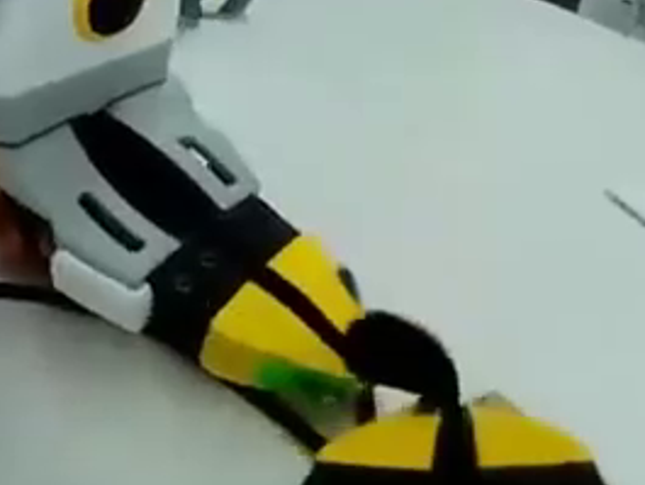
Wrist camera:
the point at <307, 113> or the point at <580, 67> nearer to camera point at <307, 113>
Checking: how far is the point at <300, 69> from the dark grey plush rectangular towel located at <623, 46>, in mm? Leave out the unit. not in the image
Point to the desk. <590, 344>
